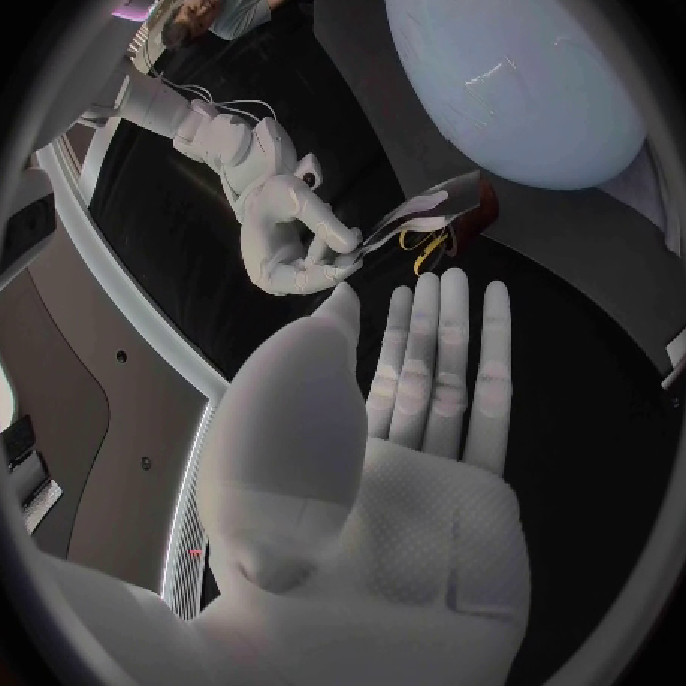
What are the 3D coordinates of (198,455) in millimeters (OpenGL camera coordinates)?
(-916, -568, -1017)

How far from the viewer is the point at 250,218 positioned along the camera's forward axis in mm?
200

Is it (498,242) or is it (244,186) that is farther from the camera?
(498,242)

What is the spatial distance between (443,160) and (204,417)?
5.266 ft

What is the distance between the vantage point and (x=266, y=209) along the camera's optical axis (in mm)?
194

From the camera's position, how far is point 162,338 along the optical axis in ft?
3.490

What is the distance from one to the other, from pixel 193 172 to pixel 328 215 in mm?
1148

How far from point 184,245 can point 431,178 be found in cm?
127.1

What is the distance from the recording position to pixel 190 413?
3.607 feet

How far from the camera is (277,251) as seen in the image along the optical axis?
20.9 centimetres

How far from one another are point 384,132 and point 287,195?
49.5 centimetres

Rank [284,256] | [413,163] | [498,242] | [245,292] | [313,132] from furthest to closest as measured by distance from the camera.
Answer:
[245,292] → [313,132] → [413,163] → [498,242] → [284,256]

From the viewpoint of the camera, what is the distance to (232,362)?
1.405 meters

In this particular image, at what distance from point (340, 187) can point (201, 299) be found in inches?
40.15

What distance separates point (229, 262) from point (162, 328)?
66.6 centimetres

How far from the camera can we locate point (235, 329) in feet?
4.170

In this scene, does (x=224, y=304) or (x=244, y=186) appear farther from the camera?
(x=224, y=304)

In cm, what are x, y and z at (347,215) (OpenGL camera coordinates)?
(2.5, 57.4, -106.0)

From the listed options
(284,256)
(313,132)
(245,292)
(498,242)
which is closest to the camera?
(284,256)

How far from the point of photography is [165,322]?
1.103m

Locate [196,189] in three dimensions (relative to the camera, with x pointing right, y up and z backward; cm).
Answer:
(-78.8, 66.1, -80.3)

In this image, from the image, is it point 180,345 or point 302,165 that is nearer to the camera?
point 302,165

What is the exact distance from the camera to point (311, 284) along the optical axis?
204mm
